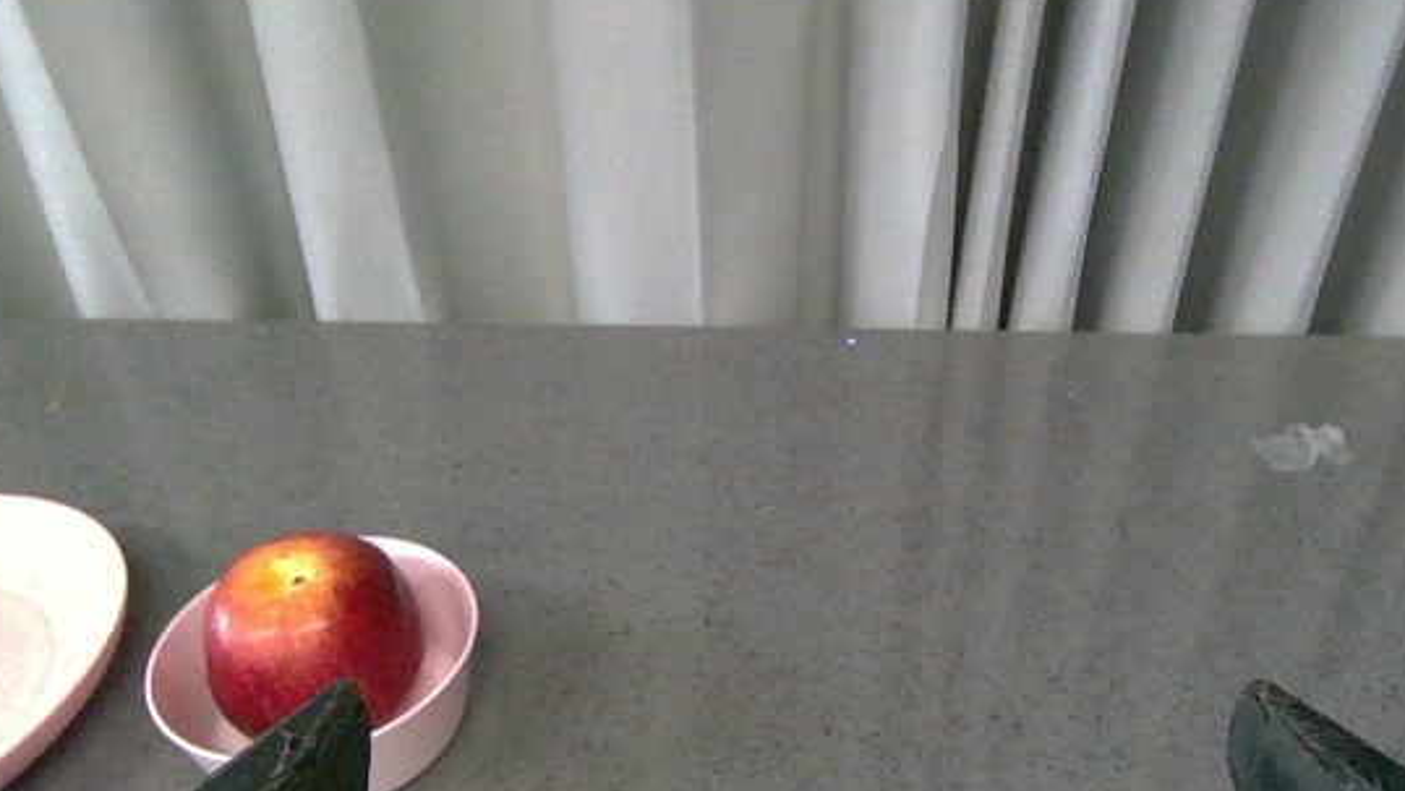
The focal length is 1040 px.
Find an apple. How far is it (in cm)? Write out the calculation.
Position in the image: (309, 609)
Edge pixels: (206, 640), (419, 622)
Size in the image = √((419 − 206)² + (640 − 622)²) = 214 px
True size ≈ 7.2 cm
Depth = focal length × true size / size in the image = 1040 × 7.2 / 214 = 35.0 cm
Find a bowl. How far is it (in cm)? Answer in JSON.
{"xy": [181, 706], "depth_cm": 36.4}
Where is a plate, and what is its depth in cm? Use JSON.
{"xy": [1, 588], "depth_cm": 46.4}
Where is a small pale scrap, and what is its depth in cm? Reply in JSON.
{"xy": [1296, 450], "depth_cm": 57.4}
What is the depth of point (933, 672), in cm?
42.8
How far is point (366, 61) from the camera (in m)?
0.605
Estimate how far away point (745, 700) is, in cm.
41.4
